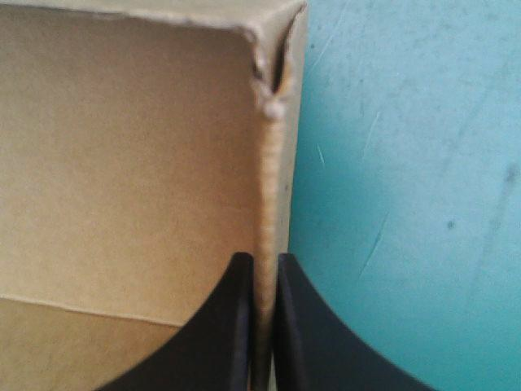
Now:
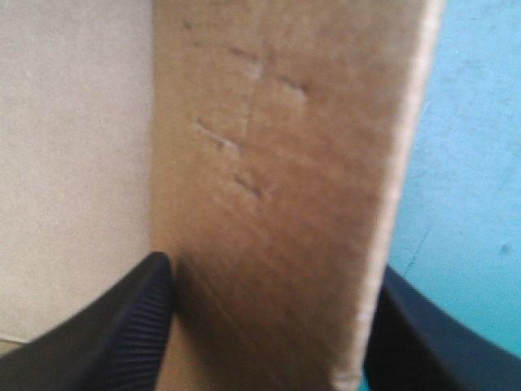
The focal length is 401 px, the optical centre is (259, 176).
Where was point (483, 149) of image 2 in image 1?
[424, 146]
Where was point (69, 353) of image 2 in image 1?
on the gripper
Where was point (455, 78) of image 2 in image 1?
[397, 95]
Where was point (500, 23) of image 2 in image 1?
[427, 53]
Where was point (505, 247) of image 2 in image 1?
[450, 223]
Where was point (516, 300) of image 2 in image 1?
[464, 268]
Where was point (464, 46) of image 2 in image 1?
[402, 71]
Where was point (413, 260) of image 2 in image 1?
[378, 235]
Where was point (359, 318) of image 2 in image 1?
moved
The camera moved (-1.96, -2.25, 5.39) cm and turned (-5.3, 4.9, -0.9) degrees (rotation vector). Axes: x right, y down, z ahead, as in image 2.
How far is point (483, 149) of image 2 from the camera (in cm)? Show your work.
Match in image 1: (424, 146)
Lens distortion: small
With the camera's turn undone = (424, 146) rotated by (5.3, -4.9, 0.9) degrees = (387, 112)
Disparity in x = 387 - 483 = -96 px
Pixels from centre = 387 - 259 = 128 px
Depth = (focal length * move right - pixels from centre * move ahead) / disparity = (401 * (-1.96) - 128 * 5.39) / (-96) = (-785.96 - 689.92) / (-96) = -1475.88 / (-96) = 15.4 cm
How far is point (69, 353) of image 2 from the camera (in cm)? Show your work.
Match in image 1: it moves with the camera, so can't triangulate
Estimated depth ≈ 6.9 cm
